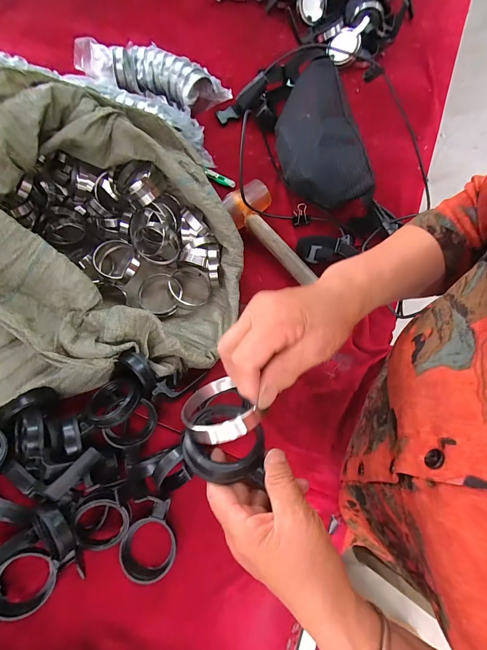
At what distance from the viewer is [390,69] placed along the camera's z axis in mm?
696

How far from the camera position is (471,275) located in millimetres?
209

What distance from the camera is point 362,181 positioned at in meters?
0.492

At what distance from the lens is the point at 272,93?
0.606 meters

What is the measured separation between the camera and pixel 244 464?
0.244 metres

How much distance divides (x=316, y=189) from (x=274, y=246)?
132 mm

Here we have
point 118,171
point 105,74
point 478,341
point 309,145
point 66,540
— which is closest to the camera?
point 478,341

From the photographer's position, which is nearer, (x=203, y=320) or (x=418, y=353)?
(x=418, y=353)

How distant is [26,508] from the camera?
38.9 centimetres

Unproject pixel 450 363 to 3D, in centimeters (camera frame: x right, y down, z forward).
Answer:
(13.2, 2.4, 19.6)

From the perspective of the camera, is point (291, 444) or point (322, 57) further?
point (322, 57)

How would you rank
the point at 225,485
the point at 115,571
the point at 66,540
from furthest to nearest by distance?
the point at 115,571 > the point at 66,540 > the point at 225,485

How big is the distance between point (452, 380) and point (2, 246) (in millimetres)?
483

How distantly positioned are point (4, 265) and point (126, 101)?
39.7cm

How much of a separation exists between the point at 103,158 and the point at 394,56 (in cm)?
72.5

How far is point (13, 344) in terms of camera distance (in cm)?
39.8

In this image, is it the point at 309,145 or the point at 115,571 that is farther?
the point at 309,145

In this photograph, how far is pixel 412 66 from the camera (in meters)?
0.717

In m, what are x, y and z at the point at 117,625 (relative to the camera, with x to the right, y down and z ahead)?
(-0.163, 0.389, 0.396)

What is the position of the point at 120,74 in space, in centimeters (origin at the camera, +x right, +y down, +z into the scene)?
(-25.3, -51.5, 63.0)

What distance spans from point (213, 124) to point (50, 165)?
318 millimetres

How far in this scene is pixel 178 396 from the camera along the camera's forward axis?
433mm

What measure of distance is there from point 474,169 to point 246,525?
212.2cm
